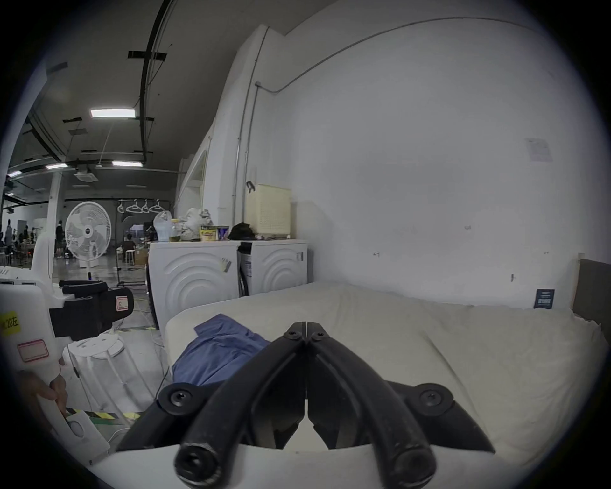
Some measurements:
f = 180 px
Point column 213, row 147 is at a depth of 2.2 m.
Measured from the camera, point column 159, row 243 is 0.8 m away.
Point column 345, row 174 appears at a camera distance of 1.4 m.
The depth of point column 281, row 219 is 1.7 m.
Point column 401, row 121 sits 1.0 m from the camera.
